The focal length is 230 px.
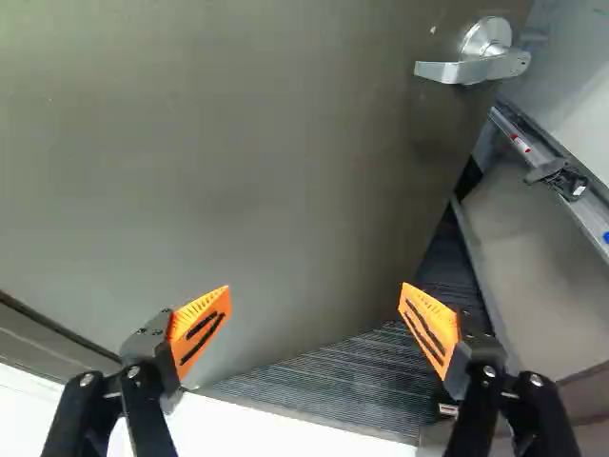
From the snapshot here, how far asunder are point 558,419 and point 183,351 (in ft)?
0.566

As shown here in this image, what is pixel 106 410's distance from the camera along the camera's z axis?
0.329 ft

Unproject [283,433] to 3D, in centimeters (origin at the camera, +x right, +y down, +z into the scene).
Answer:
(-9.6, 64.6, 74.3)

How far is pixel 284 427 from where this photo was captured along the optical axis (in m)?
0.754

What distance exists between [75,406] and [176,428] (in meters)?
0.972

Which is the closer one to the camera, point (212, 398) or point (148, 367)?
point (148, 367)

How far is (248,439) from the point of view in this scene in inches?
29.12

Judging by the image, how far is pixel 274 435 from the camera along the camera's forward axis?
74.2 centimetres

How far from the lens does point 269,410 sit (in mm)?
785

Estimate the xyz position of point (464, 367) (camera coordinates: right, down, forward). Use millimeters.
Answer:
(75, 63, 109)

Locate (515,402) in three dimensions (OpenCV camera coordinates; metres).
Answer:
(0.093, 0.075, 0.100)

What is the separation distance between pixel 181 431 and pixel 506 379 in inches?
40.80

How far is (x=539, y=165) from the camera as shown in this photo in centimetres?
67.0

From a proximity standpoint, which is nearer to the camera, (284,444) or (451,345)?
(451,345)

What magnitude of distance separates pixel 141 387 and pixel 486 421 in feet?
0.461

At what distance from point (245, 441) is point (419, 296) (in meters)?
0.906

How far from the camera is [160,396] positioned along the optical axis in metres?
0.103

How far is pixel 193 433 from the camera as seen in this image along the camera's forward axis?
75.5 centimetres

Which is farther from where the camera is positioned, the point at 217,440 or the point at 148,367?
the point at 217,440

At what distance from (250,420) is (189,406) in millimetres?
235

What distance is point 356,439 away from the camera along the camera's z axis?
722 millimetres
